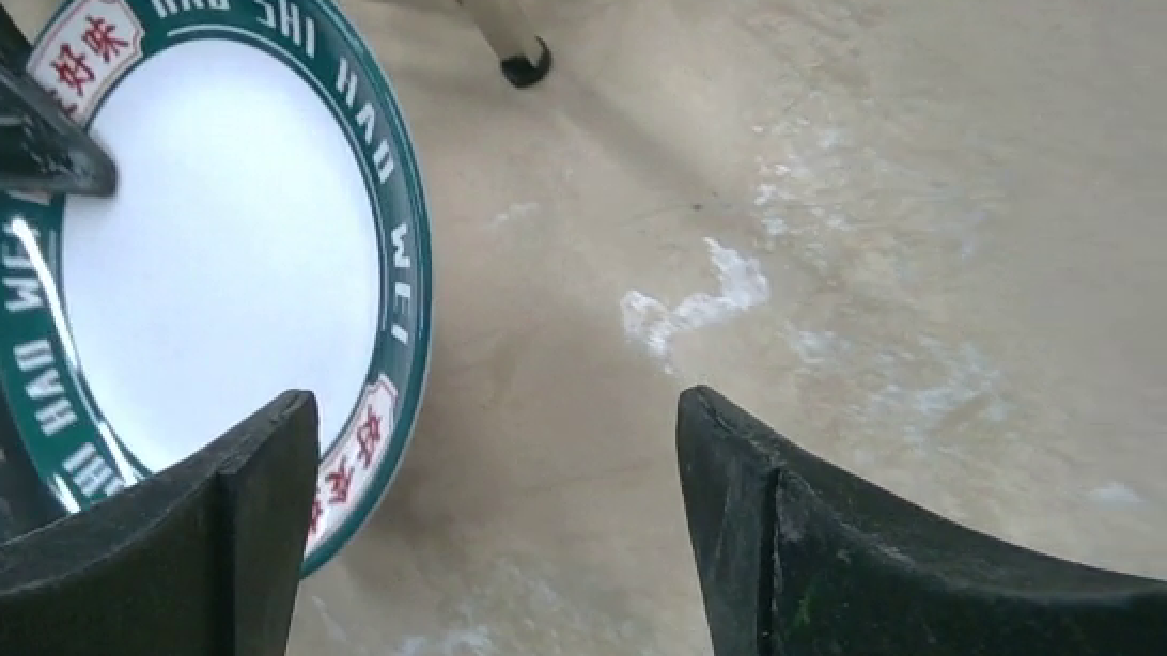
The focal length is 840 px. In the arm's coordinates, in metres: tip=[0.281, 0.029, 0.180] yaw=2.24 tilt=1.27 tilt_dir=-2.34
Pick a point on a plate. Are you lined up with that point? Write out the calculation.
Plate: at (253, 263)
Spot straight below the gripper: (692, 513)
Error right in the picture ≈ -0.112 m
Error up in the picture ≈ 0.073 m
Picture right, in the arm's axes = (cos(yaw), sin(yaw)) = (cos(2.24), sin(2.24)) = (-0.620, 0.784)
Picture up, in the arm's axes = (-sin(yaw), cos(yaw)) = (-0.784, -0.620)
Move = error right × picture right + error up × picture up = -0.112 × (-0.620, 0.784) + 0.073 × (-0.784, -0.620) = (0.012, -0.133) m
Goal = tip + move = (0.281, 0.029) + (0.012, -0.133) = (0.293, -0.104) m
Length of the move = √(0.012² + (-0.133)²) = 0.134 m
Lined up (within 0.02 m)? 0.134 ≥ 0.02, so no
